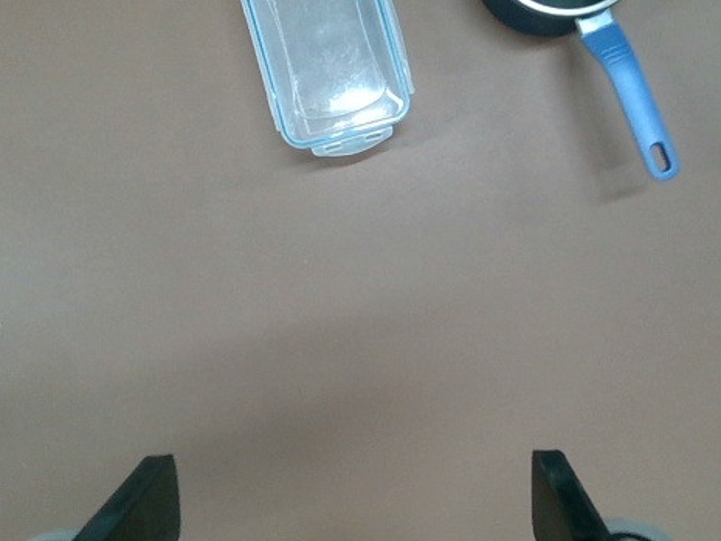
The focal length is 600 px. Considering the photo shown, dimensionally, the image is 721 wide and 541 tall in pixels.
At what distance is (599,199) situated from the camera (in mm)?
629

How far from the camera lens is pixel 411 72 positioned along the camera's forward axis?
63.1cm

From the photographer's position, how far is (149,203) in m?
0.663

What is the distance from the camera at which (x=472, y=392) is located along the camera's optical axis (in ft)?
2.148

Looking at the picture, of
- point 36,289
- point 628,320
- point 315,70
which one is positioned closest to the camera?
point 315,70

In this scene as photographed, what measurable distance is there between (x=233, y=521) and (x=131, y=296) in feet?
0.899

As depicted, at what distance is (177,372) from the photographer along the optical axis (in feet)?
2.220

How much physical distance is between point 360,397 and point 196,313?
202 mm

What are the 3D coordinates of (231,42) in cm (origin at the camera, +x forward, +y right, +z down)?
(64.3, -13.8, -24.6)

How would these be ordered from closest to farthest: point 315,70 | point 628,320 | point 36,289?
point 315,70 → point 628,320 → point 36,289

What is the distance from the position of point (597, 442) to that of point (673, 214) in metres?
0.262

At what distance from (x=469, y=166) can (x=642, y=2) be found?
0.256 m

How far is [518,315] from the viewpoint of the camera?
25.38 inches

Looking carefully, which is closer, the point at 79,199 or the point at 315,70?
the point at 315,70

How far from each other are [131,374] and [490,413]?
1.305ft

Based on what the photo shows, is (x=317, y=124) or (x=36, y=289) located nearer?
(x=317, y=124)

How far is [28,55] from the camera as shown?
65.8cm

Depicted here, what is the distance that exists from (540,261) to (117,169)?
0.470m

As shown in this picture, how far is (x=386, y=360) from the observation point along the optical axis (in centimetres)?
65.8

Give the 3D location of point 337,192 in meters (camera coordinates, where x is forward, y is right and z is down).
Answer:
(0.648, -0.025, -0.084)

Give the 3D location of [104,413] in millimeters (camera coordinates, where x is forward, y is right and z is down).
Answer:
(686, -282, 157)

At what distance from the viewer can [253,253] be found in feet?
2.164
